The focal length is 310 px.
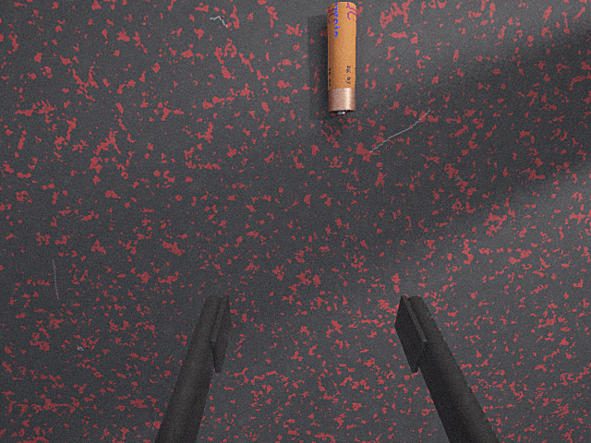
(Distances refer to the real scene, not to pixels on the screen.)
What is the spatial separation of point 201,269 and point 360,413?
15.3cm

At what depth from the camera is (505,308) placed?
209 mm

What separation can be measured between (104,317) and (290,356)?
121 millimetres

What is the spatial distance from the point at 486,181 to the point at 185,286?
195mm

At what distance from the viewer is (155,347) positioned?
7.94 inches

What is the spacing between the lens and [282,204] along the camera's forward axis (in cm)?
18.5

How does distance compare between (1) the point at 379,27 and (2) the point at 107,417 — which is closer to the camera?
(1) the point at 379,27

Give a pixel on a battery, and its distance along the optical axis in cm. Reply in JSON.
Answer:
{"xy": [342, 57], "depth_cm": 15.5}

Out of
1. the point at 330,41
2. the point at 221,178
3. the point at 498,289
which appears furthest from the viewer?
the point at 498,289

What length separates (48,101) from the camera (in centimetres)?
16.6

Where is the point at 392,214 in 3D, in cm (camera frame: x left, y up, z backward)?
(-6.0, 0.4, -19.0)

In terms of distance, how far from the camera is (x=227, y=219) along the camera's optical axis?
185mm

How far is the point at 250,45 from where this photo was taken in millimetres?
165

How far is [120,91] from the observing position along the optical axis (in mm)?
166

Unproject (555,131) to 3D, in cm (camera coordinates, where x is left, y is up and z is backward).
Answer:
(-15.4, 5.3, -18.4)

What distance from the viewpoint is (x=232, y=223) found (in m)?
0.186

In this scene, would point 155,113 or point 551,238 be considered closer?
point 155,113

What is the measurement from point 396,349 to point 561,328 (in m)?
0.116
